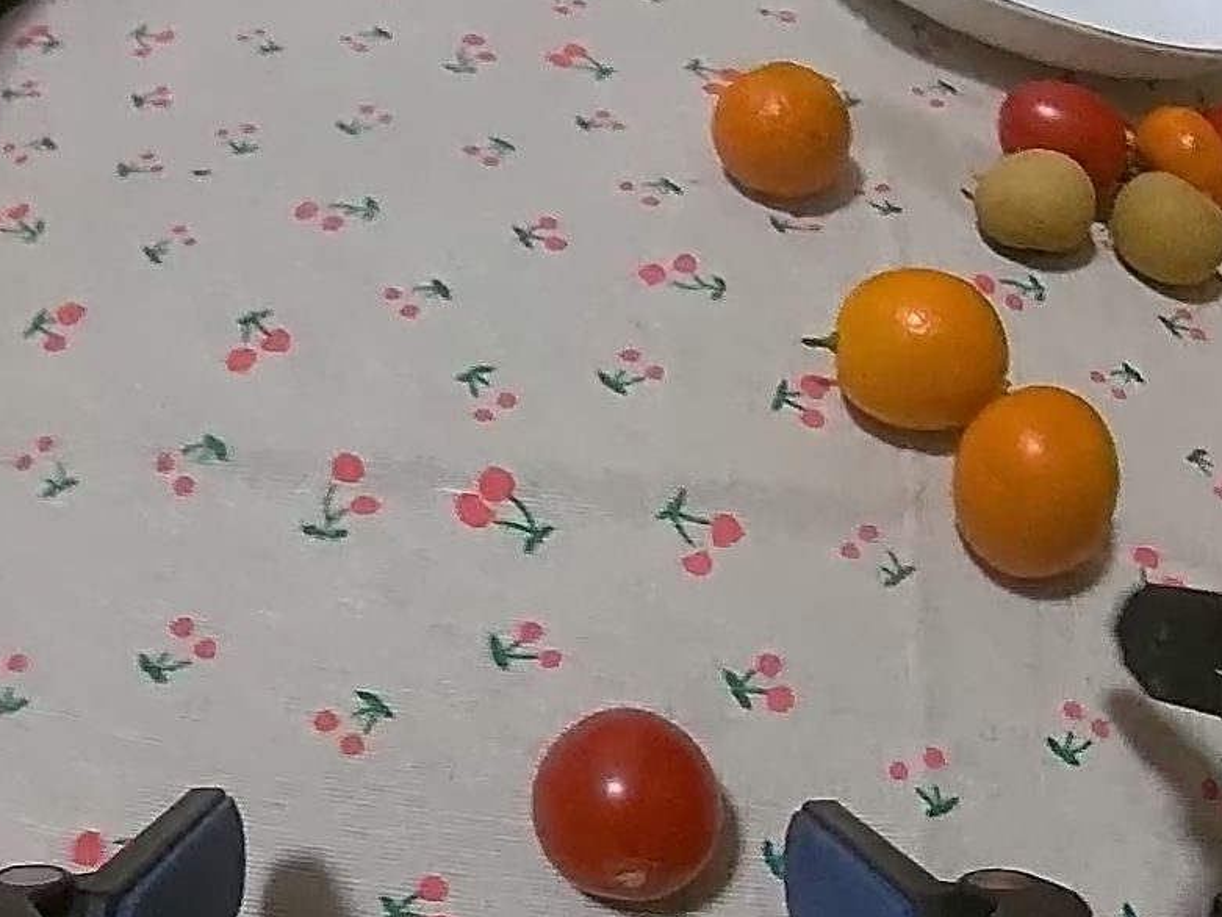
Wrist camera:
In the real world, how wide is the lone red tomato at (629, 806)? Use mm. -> 29 mm
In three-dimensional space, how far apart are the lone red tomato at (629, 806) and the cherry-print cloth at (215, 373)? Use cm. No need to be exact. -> 13 cm
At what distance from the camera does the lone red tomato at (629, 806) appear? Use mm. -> 166 mm
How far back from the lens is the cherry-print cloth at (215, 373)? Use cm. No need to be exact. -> 24 cm
